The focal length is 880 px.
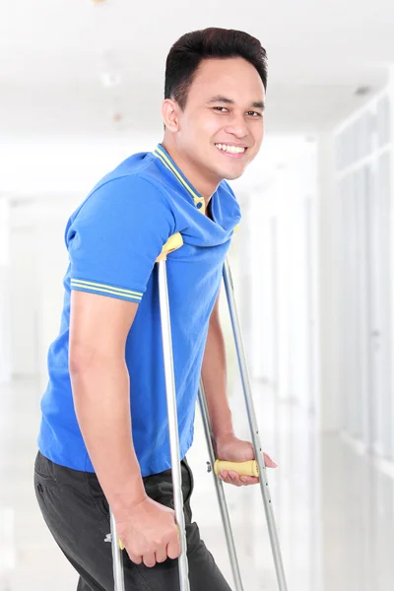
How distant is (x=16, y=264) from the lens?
17.9 m

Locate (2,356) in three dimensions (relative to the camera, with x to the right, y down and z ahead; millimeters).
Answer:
(-3384, 1054, 15328)

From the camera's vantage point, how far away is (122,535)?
149 cm

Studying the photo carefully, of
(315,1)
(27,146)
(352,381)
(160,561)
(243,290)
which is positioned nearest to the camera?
(160,561)

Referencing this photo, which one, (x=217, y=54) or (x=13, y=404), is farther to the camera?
(x=13, y=404)

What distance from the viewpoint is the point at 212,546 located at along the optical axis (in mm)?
4645

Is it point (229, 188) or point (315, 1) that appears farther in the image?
point (315, 1)

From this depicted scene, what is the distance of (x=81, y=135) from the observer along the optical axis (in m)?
10.3

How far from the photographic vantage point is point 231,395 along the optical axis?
39.9ft

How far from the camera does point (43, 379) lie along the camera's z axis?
13883 mm

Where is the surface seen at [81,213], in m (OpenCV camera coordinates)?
(-0.20, -0.14, 1.52)

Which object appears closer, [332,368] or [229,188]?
[229,188]

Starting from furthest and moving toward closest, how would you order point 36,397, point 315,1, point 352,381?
point 36,397, point 352,381, point 315,1

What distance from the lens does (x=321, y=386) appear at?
31.1 feet

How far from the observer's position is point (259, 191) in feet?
51.6

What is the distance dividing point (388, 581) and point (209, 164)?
3054 mm

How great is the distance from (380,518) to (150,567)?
3.94 meters

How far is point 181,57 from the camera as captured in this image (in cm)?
170

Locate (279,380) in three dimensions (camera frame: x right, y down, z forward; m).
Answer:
(1.23, 1.28, 13.23)

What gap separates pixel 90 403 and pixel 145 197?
36 cm

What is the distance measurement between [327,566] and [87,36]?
3902 mm

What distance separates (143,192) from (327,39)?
16.8 ft

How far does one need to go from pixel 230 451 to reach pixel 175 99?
0.79m
